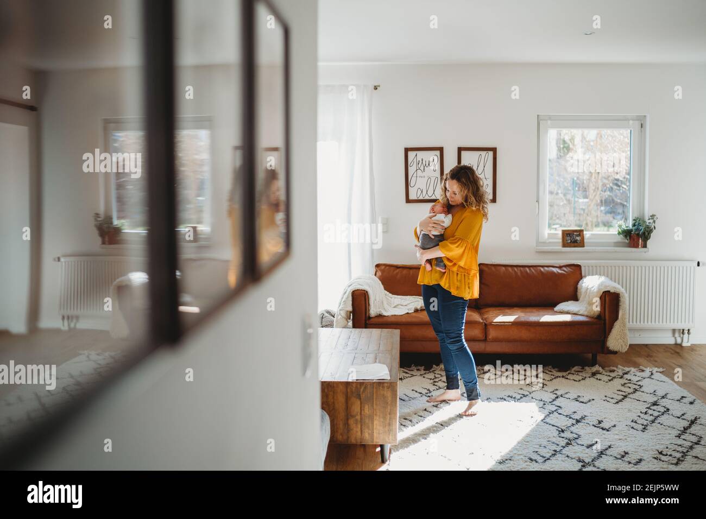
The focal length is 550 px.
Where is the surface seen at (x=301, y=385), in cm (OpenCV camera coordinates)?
(-12, 29, 129)

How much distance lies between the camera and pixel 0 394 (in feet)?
1.04

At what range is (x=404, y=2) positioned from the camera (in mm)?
3531

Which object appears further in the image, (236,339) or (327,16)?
(327,16)

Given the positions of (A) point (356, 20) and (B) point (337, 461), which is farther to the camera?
(A) point (356, 20)

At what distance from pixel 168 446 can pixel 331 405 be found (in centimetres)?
220

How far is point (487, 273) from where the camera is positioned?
4.89 metres

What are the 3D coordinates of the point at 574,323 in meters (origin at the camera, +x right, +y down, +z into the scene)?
(1.71, 0.50, 4.30)

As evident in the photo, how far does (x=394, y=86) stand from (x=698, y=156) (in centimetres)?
291

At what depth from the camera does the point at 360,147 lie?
5117mm

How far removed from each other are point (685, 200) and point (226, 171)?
18.1 feet

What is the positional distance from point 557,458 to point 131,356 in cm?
278

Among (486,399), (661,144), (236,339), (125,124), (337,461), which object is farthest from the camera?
(661,144)

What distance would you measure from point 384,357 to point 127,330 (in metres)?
2.73

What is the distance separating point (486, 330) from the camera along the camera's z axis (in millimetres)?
4344

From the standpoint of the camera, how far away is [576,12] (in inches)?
146

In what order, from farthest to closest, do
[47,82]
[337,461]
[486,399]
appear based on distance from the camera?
[486,399] → [337,461] → [47,82]

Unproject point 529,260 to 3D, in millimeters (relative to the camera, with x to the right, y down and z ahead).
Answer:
(1647, 13, 5168)

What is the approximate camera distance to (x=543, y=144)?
17.3 feet

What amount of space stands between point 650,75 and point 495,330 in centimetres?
291

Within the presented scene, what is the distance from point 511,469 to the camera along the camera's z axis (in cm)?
262

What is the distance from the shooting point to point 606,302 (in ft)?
14.1
